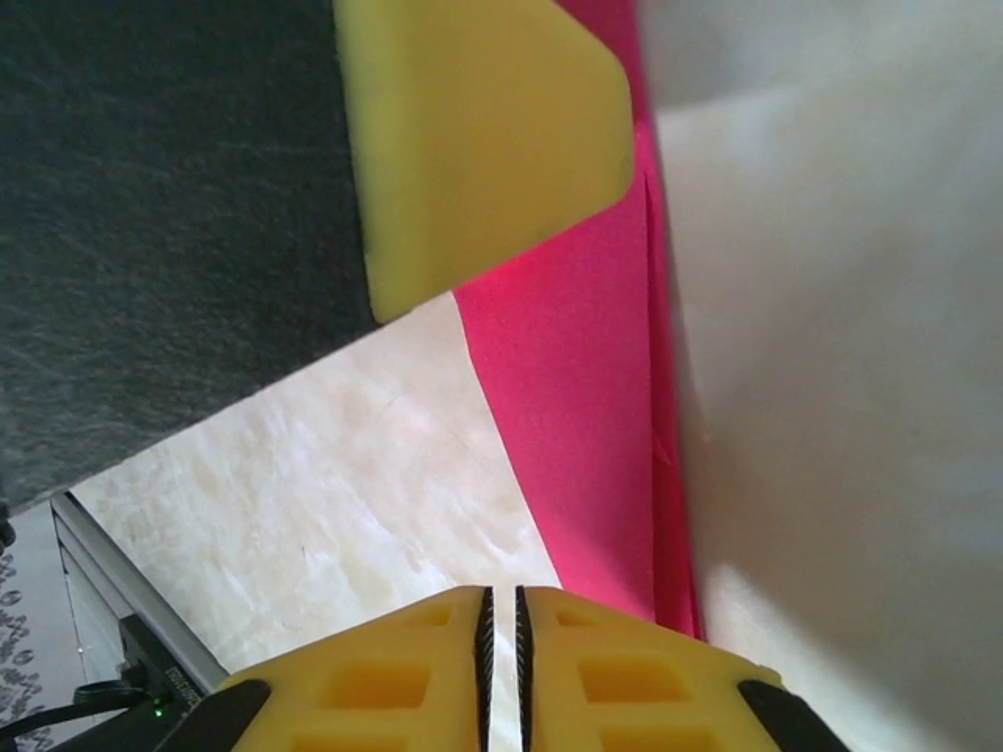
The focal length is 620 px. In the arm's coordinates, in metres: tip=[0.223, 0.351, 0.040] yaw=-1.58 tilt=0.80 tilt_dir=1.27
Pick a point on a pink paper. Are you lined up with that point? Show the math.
Pink paper: pixel (566, 325)
Spot straight below the gripper: (618, 546)
Error right in the picture ≈ -0.012 m
Error up in the picture ≈ 0.040 m
Picture right, in the arm's axes = (cos(yaw), sin(yaw)) = (cos(-1.58), sin(-1.58)) = (-0.009, -1.000)
Picture up, in the arm's axes = (-sin(yaw), cos(yaw)) = (1.000, -0.009)
Move = error right * picture right + error up * picture up = -0.012 * (-0.009, -1.000) + 0.040 * (1.000, -0.009) = (0.040, 0.012) m
New position = tip + move = (0.223, 0.351) + (0.040, 0.012) = (0.263, 0.363) m
Length of the move = sqrt(0.040^2 + 0.012^2) = 0.042 m
Lined up (within 0.02 m)? 0.042 >= 0.02, so no
